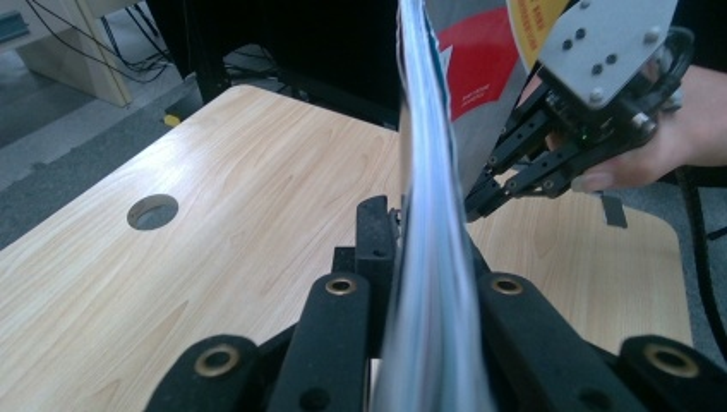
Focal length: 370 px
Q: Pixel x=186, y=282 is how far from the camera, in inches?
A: Approximately 13.2 in
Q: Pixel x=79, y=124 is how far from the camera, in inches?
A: Approximately 55.6 in
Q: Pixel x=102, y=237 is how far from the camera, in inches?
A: Approximately 14.2 in
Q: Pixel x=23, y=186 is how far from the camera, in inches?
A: Approximately 46.6 in
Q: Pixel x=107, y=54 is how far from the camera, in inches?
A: Approximately 54.4 in
